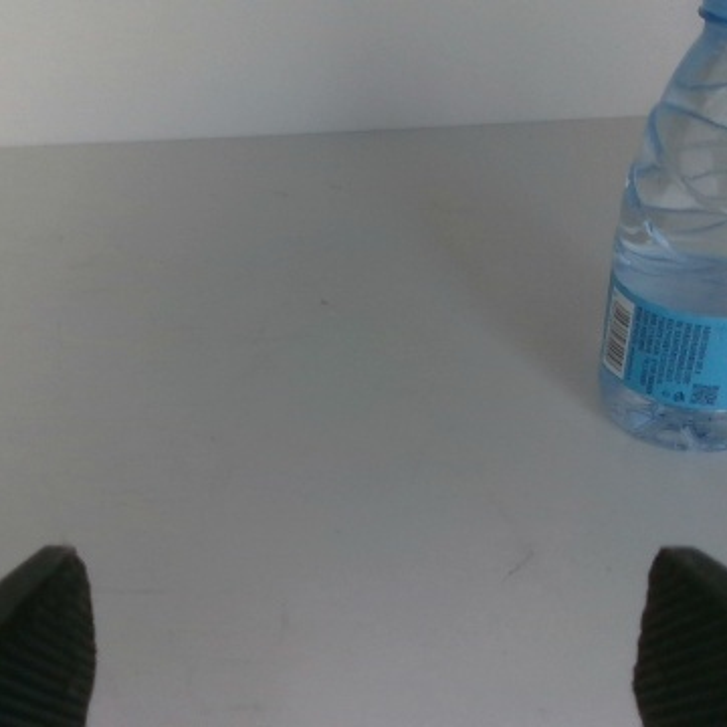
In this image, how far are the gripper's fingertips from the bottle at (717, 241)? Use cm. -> Looks like 21.8 cm.
